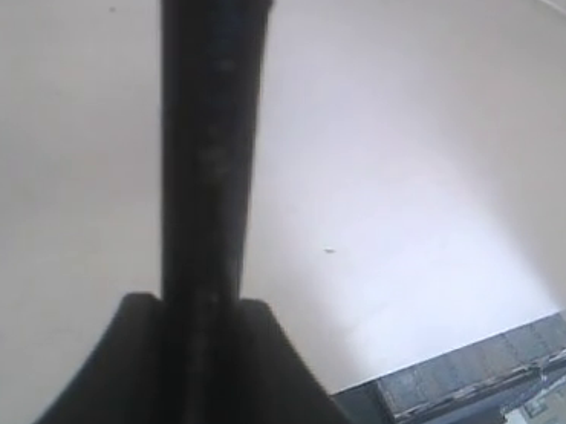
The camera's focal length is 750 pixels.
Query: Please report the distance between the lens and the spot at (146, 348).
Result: 10.1 centimetres
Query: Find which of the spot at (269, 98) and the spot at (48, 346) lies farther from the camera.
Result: the spot at (48, 346)
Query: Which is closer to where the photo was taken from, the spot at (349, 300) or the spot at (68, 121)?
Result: the spot at (68, 121)
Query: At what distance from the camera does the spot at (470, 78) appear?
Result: 25.9 centimetres
